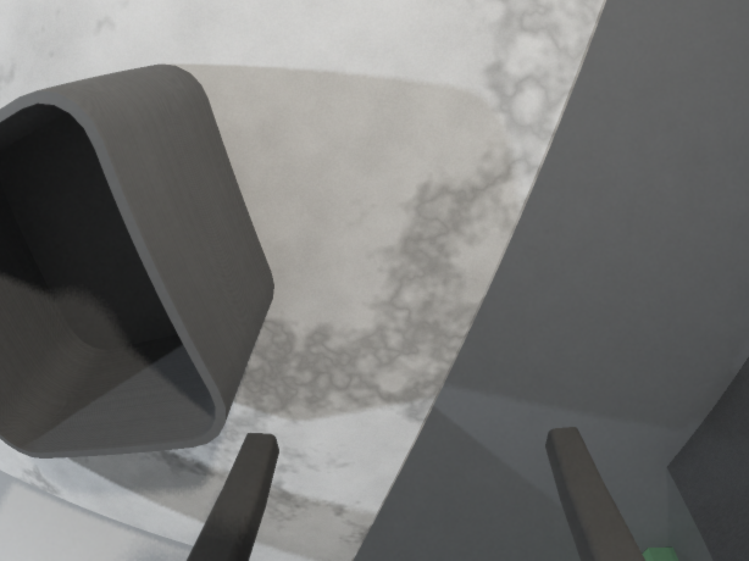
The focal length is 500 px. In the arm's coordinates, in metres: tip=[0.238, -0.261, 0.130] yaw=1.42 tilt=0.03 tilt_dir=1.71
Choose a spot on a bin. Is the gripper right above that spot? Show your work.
Bin: pixel (71, 270)
Going straight down, the gripper lands at: (404, 293)
Offset right in the image: about -0.176 m
Offset up in the image: about 0.020 m
Image right, in the arm's axes = (cos(yaw), sin(yaw)) = (cos(1.42), sin(1.42)) = (0.150, 0.989)
Image up, in the arm's axes = (-sin(yaw), cos(yaw)) = (-0.989, 0.150)
Move = offset right * image right + offset up * image up = -0.176 * (0.150, 0.989) + 0.020 * (-0.989, 0.150) = (-0.046, -0.171) m
Goal = tip + move = (0.238, -0.261) + (-0.046, -0.171) = (0.192, -0.432) m
Length of the move = sqrt((-0.046)^2 + (-0.171)^2) = 0.177 m
Lined up (within 0.02 m)? 0.177 >= 0.02, so no
